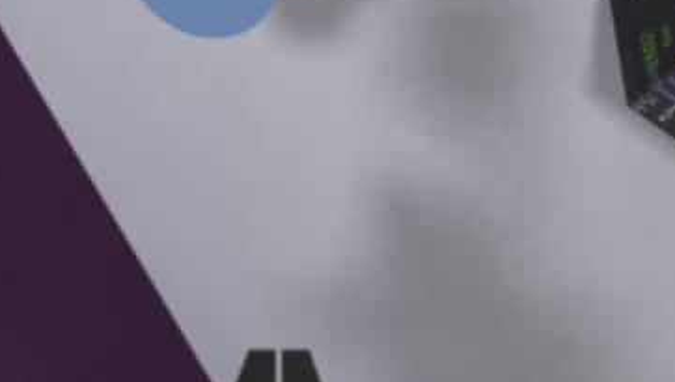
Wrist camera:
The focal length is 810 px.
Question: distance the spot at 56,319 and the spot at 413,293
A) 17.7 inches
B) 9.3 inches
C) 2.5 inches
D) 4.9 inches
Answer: B

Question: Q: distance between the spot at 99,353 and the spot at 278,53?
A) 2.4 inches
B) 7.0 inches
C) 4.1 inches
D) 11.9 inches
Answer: D

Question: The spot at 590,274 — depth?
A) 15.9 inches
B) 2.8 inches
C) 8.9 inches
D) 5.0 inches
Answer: A

